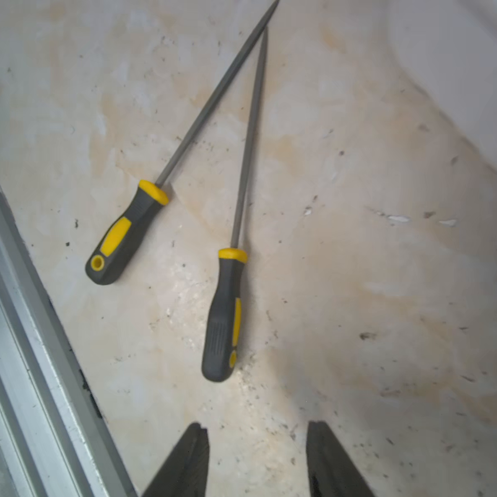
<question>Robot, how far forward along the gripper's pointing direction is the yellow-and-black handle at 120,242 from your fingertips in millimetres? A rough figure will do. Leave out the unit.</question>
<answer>79</answer>
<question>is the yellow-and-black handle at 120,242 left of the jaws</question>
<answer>yes</answer>
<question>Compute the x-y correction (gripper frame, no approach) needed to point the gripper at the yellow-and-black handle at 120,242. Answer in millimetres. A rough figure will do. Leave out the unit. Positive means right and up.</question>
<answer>-77, 28</answer>
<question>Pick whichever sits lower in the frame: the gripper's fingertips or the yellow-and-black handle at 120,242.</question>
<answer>the gripper's fingertips</answer>
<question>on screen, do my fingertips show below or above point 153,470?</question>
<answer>above</answer>
